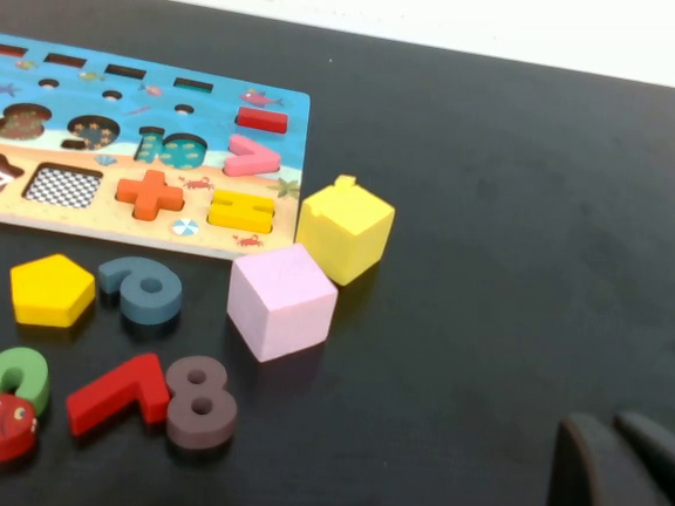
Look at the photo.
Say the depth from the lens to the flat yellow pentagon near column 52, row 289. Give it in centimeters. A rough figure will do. 27
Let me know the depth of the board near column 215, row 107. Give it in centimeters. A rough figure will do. 41
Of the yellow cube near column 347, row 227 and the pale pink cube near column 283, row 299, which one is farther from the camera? yellow cube
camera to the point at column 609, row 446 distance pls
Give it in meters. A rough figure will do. 0.10
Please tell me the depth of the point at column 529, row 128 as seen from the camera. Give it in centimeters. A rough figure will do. 49
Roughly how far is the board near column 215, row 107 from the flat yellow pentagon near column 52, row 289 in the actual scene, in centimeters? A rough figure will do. 18
